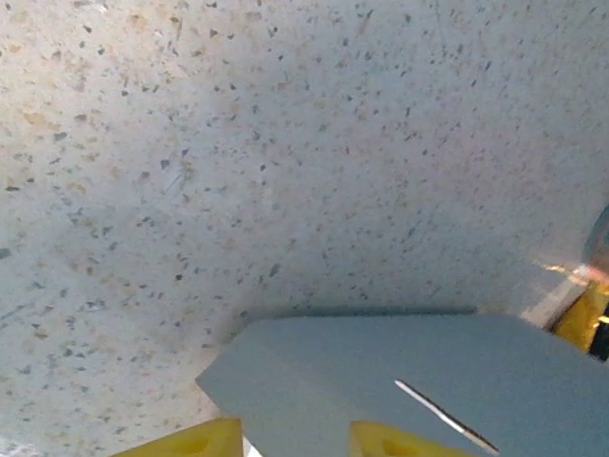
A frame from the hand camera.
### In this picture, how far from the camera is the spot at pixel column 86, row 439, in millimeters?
163

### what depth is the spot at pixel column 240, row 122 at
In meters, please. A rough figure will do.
0.16

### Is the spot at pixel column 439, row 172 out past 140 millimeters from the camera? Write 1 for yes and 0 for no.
1

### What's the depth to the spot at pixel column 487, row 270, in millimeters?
327

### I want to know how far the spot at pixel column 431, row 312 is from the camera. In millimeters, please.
297

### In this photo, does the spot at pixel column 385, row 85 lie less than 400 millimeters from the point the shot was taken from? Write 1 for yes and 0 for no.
1

